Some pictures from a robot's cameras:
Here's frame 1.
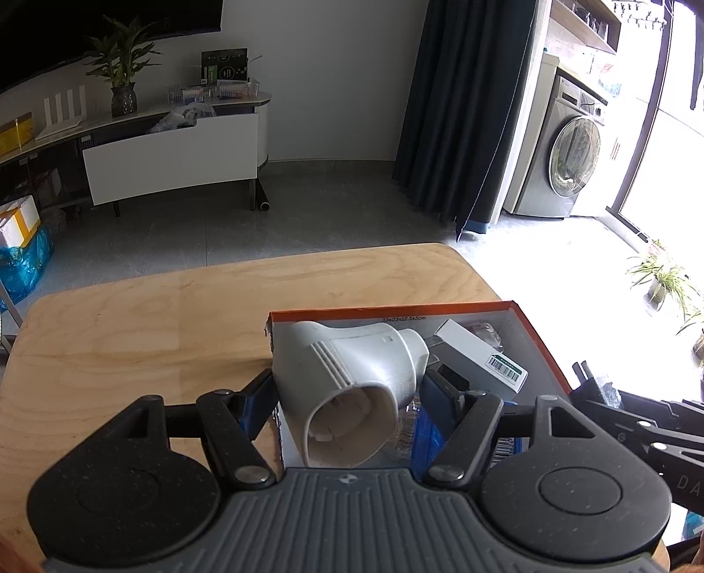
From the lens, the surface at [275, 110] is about 1.233 m away.
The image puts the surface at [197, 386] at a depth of 0.236 m.
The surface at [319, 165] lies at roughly 1.497 m from the camera.
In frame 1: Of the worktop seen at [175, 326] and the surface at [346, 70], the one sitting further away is the surface at [346, 70].
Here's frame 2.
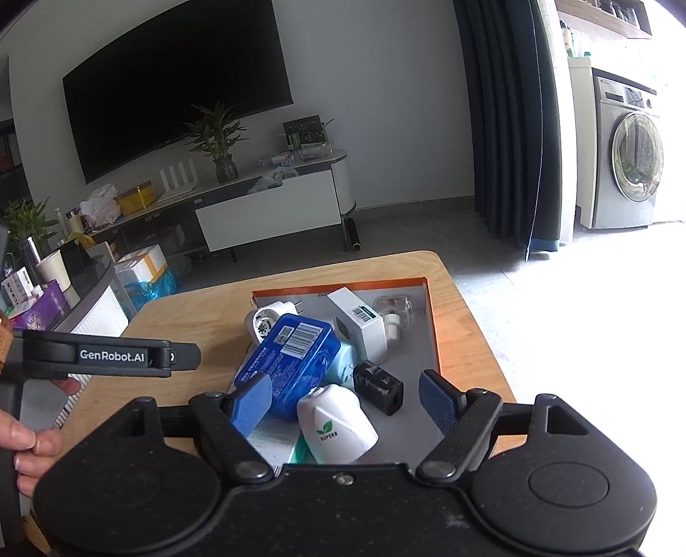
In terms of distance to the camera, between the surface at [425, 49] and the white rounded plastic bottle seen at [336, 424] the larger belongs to the surface at [425, 49].
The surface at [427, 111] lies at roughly 1.351 m from the camera.
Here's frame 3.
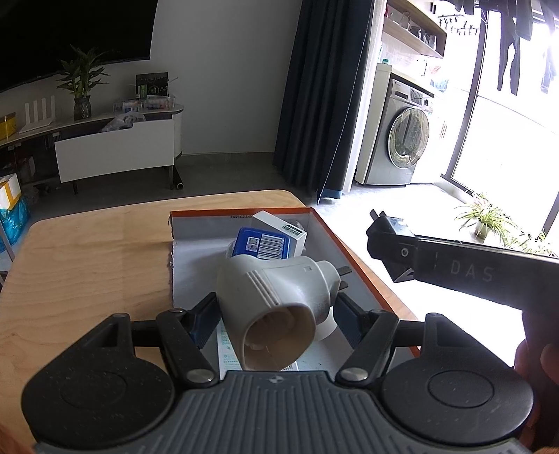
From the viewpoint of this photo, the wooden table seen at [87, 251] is 0.321 m away.
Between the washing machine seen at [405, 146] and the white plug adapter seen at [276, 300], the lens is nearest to the white plug adapter.
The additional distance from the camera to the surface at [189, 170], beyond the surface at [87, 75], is 0.701 m.
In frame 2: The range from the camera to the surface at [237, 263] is 1.567 m.
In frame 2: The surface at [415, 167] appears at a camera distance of 1.536 m.
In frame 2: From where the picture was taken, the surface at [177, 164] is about 1.434 m away.
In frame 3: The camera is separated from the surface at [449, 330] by 0.075 m.
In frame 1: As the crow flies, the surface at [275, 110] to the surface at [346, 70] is 0.360 m.
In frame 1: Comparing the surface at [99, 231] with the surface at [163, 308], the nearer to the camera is the surface at [163, 308].
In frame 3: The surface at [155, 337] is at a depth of 0.087 m.
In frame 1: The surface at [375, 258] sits 0.394 m from the camera.
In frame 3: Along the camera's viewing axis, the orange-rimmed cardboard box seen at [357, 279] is 0.309 m out.
